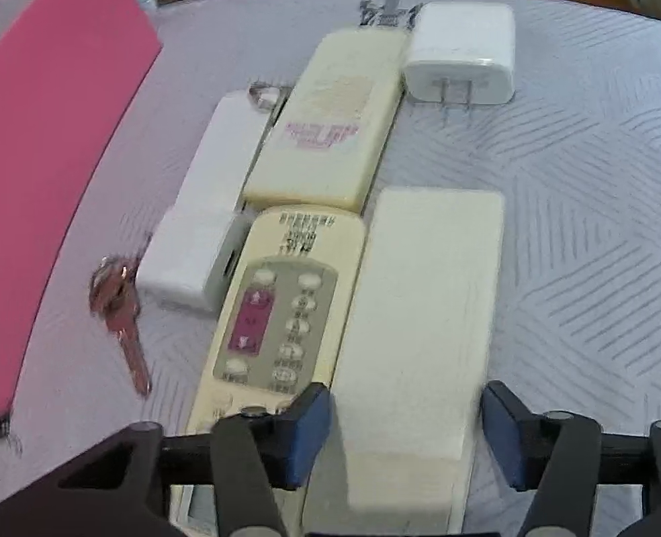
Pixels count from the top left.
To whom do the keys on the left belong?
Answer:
The photo cannot show that.
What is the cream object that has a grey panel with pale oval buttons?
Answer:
It is a remote control.
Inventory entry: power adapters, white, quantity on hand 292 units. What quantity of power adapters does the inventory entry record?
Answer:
The entry records 292 units on hand.
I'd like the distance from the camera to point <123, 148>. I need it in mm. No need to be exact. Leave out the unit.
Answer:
289
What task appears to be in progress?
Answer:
Gripping an item on the table.
